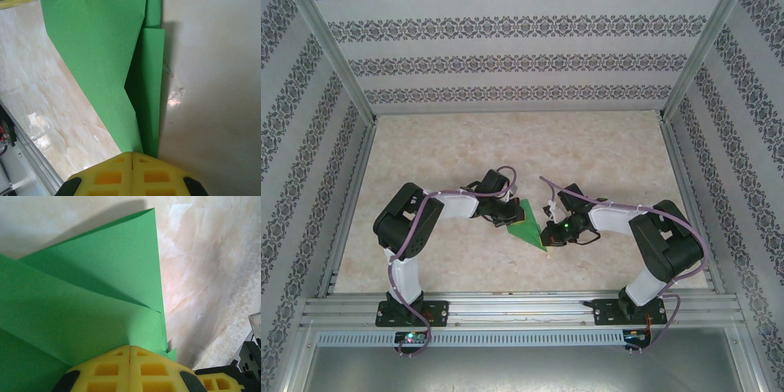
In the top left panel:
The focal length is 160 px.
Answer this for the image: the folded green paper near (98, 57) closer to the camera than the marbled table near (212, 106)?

No

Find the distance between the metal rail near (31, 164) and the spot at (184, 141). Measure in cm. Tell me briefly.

Between the metal rail near (31, 164) and the spot at (184, 141), the distance is 32 centimeters.

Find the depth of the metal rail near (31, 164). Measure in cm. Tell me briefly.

The metal rail near (31, 164) lies at roughly 30 centimeters from the camera.

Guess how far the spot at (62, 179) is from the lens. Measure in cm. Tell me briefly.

Along the camera's viewing axis, the spot at (62, 179) is 21 centimeters out.

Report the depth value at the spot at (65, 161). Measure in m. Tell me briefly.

The spot at (65, 161) lies at roughly 0.18 meters from the camera.

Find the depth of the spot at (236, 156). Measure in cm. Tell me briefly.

The estimated depth of the spot at (236, 156) from the camera is 6 centimeters.

